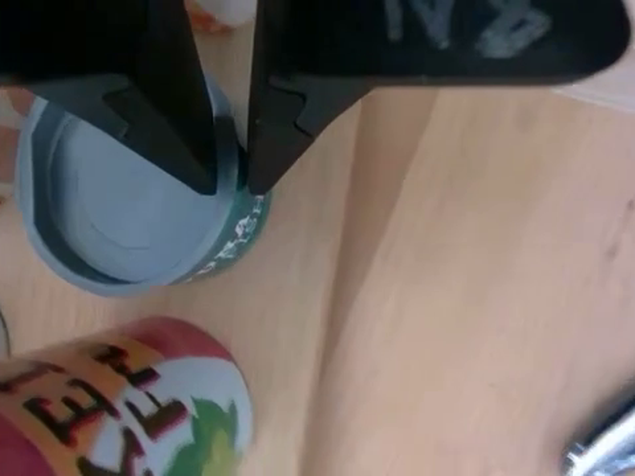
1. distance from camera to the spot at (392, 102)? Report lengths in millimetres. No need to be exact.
168
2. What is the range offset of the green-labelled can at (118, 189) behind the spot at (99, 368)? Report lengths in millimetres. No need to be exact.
34
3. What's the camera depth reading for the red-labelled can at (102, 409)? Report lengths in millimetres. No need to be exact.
77
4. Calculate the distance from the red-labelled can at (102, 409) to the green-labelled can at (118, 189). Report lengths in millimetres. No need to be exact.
67
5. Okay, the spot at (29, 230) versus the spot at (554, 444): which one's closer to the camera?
spot at (29, 230)
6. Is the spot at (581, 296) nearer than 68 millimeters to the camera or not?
no
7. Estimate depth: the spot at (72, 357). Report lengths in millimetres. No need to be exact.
88
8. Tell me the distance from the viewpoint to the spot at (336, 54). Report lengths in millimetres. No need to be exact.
33
